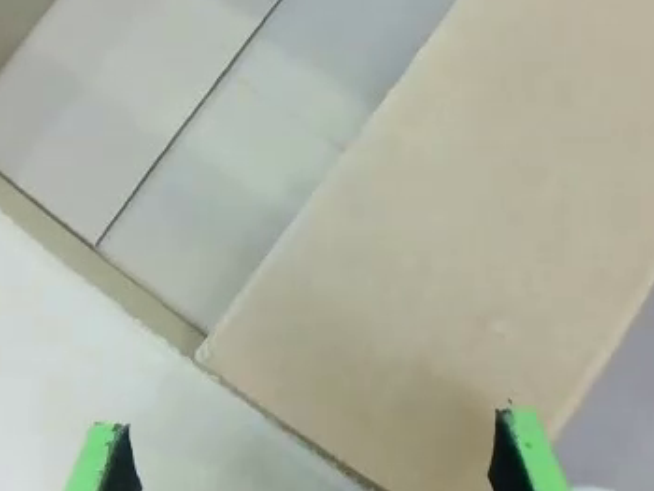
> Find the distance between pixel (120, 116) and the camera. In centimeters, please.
36.2
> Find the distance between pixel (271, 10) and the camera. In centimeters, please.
36.6
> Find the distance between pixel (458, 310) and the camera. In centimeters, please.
22.0
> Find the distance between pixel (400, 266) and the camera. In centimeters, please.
21.6
